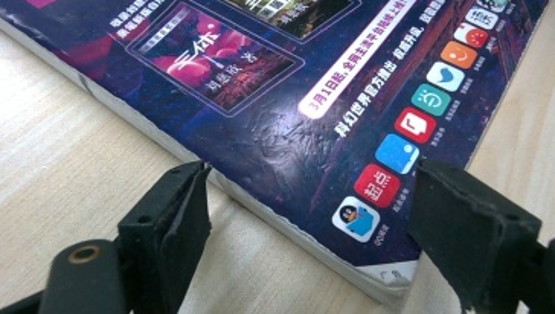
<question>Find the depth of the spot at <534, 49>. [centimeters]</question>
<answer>Approximately 15.4 cm.</answer>
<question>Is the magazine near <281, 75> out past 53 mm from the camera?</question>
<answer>Yes.</answer>
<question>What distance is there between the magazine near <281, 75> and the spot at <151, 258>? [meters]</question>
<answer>Approximately 0.090 m.</answer>
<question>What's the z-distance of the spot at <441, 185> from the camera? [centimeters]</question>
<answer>Approximately 7.6 cm.</answer>
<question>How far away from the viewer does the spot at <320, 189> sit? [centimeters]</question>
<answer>Approximately 10.8 cm.</answer>
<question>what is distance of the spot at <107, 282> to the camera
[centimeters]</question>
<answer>Approximately 5.4 cm.</answer>
